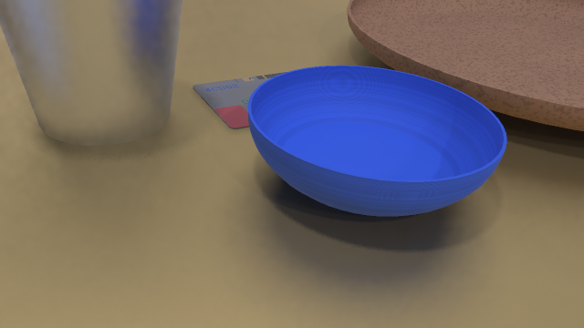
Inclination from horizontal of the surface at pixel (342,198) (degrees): 64
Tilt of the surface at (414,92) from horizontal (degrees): 75
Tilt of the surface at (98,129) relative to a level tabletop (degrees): 82
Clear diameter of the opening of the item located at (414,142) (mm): 98
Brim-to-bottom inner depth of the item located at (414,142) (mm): 24
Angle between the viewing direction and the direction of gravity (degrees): 59
